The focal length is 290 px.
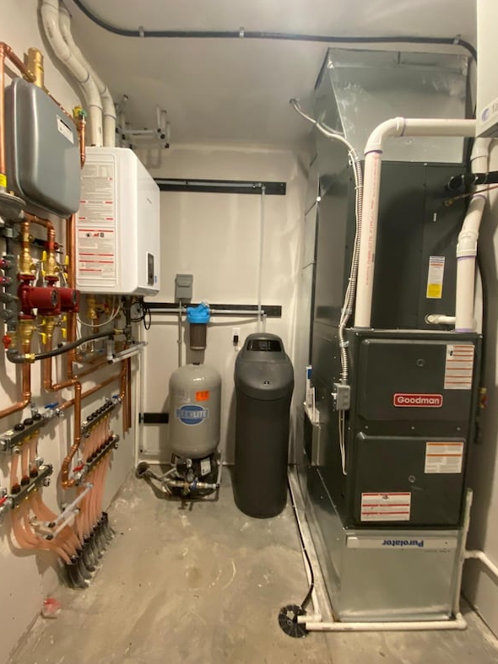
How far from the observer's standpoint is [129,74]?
165cm

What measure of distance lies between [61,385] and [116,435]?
0.72 meters

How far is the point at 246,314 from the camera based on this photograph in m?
2.46

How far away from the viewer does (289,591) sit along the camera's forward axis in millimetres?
1459

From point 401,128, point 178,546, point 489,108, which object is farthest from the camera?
point 178,546

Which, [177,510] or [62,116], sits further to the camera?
[177,510]

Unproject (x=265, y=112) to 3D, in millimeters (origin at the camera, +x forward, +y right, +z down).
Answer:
(1948, 109, -1482)

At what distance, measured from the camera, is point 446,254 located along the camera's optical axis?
131 cm

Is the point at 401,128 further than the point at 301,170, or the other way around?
the point at 301,170

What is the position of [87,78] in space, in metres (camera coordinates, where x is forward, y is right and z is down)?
(1.39, -0.79, -1.23)

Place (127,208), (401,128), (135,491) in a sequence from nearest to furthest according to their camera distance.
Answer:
(401,128)
(127,208)
(135,491)

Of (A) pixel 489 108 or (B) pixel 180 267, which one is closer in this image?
(A) pixel 489 108

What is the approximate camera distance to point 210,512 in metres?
1.98

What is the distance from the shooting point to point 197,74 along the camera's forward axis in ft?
5.36

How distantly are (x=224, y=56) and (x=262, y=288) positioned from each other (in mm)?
1460

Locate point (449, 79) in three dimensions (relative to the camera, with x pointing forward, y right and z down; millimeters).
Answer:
(1426, 985, -1243)

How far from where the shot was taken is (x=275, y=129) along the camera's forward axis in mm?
2123

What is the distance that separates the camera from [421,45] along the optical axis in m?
1.43

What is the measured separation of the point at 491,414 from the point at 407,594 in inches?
35.0

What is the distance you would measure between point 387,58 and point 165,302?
2038mm

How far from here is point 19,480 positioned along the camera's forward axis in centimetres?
114

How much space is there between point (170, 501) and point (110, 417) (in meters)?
0.75

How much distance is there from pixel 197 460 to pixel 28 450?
1.17 metres
